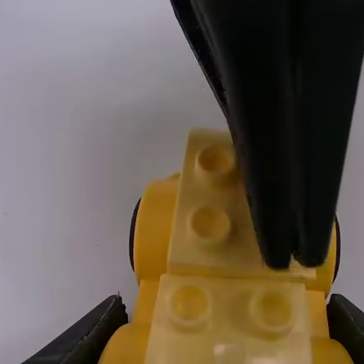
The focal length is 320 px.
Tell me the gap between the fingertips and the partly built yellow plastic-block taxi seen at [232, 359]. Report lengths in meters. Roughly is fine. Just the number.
0.03
